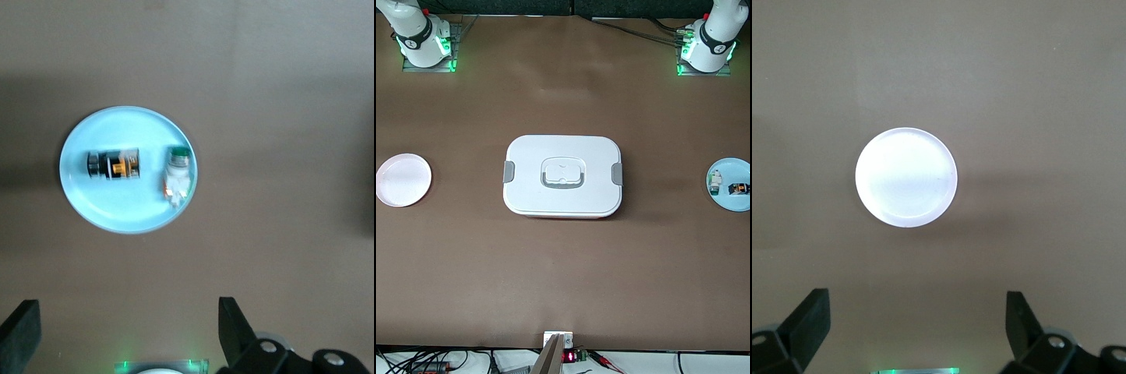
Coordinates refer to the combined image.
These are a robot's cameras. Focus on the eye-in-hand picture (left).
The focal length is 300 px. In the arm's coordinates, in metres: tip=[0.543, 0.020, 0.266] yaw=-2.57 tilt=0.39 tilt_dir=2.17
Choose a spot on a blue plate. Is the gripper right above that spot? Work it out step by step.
Blue plate: at (93, 210)
Going straight down, the gripper lands at: (140, 143)
Gap right in the image ≈ -0.072 m
Gap up in the image ≈ -0.099 m
Image right, in the arm's axes = (cos(yaw), sin(yaw)) = (cos(-2.57), sin(-2.57)) = (-0.841, -0.541)
Image up, in the arm's axes = (-sin(yaw), cos(yaw)) = (0.541, -0.841)
Move = gap right × image right + gap up × image up = -0.072 × (-0.841, -0.541) + (-0.099) × (0.541, -0.841) = (0.007, 0.122) m
Goal = tip + move = (0.543, 0.020) + (0.007, 0.122) = (0.550, 0.142) m
Distance to move = √(0.007² + 0.122²) = 0.122 m
Lined up (within 0.02 m)? 0.122 ≥ 0.02, so no
